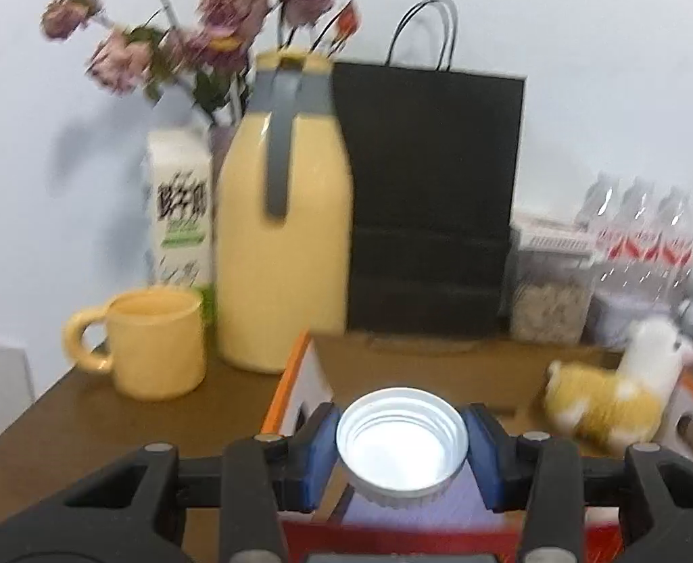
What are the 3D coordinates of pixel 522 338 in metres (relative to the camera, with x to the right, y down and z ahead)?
(0.223, 0.073, 0.612)

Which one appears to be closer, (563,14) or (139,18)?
(563,14)

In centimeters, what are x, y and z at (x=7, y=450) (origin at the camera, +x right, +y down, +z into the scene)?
(-28.0, 13.3, 32.6)

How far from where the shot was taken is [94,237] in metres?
0.76

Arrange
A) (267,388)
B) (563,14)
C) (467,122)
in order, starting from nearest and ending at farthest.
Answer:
(267,388) < (467,122) < (563,14)

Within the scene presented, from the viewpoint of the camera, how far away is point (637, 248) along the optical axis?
2.093 ft

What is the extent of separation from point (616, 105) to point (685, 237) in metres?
0.23

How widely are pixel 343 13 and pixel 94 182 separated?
50.3 cm

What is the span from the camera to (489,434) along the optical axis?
0.12 meters

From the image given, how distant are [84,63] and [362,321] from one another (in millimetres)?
607

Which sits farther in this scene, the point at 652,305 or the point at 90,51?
the point at 90,51

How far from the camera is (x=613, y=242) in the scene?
64.2 cm

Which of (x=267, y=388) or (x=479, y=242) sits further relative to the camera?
(x=479, y=242)

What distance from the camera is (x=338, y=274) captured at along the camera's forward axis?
510 millimetres

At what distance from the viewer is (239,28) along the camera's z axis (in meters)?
0.47

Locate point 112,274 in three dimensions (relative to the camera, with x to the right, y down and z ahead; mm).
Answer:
(-385, -13, 767)

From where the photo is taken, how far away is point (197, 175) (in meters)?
0.56

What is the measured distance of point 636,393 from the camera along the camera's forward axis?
13.58 inches

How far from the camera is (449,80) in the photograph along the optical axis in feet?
1.81

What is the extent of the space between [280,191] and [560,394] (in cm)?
29.0

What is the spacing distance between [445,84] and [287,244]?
0.27 meters

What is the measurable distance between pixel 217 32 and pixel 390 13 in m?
0.28

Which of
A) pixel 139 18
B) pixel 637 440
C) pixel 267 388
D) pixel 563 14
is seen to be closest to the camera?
pixel 637 440
